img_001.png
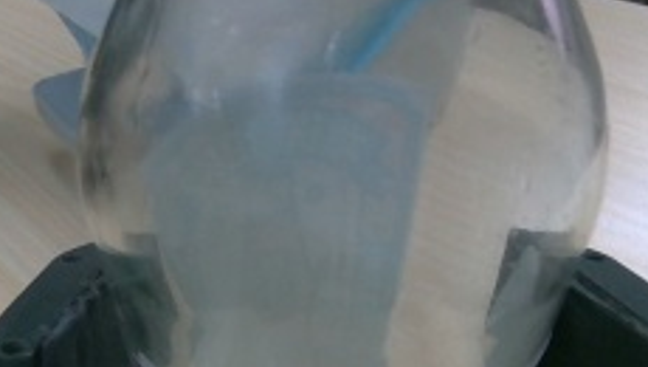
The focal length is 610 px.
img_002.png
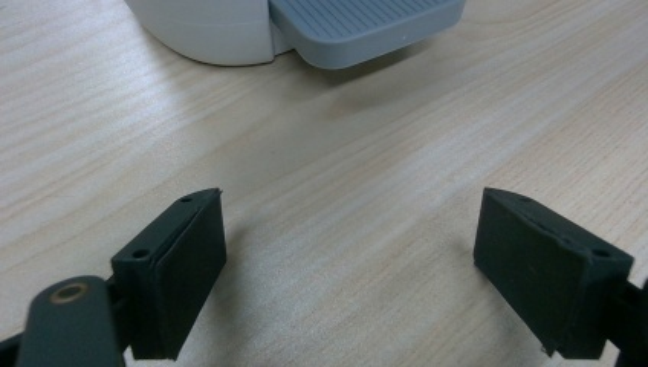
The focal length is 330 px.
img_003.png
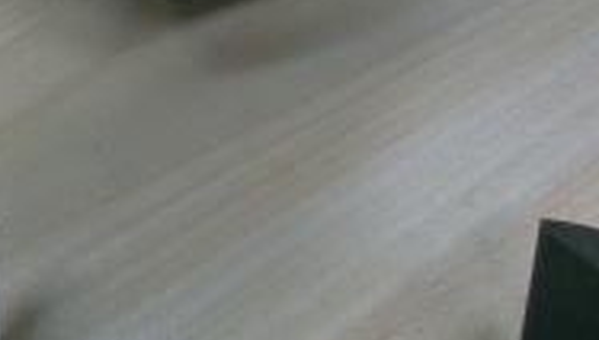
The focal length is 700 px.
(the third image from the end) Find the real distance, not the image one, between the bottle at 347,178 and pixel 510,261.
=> 2.1 cm
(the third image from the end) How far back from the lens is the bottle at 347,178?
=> 5.9 cm
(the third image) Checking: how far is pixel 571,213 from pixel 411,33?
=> 4.7 cm
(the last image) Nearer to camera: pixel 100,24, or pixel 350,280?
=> pixel 350,280
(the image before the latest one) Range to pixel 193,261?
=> 7.2 cm
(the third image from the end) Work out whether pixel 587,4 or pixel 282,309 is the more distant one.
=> pixel 587,4
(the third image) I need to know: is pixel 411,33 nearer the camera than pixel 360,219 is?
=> no
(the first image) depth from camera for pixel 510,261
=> 6.7 cm
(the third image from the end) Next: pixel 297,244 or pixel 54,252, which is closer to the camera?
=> pixel 297,244
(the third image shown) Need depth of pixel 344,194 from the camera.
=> 12.3 cm
